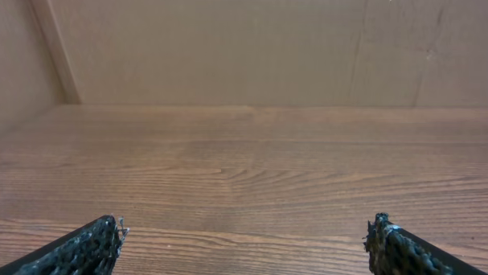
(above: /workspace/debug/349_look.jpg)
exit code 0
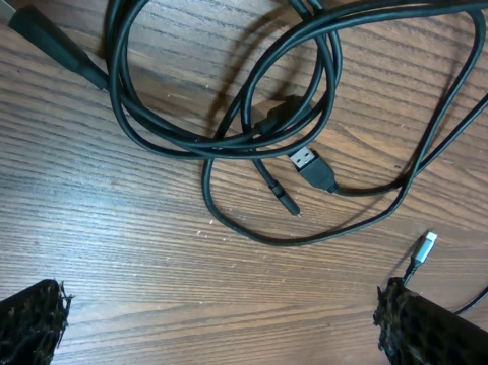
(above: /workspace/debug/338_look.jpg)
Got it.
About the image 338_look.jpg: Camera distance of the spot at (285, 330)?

Estimated at 31.9 cm.

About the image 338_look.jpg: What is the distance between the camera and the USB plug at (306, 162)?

Estimated at 20.1 cm.

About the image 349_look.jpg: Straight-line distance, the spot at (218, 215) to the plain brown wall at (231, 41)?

38.7 cm or so.

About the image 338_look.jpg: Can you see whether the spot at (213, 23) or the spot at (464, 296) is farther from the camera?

The spot at (464, 296).

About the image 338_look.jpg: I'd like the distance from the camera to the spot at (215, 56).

15.4 cm or so.

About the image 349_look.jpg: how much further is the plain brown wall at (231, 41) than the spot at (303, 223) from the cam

Around 25.6 cm deeper.

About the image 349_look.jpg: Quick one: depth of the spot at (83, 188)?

The depth is 38.7 cm.

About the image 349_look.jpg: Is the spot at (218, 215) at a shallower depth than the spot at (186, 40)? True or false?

true

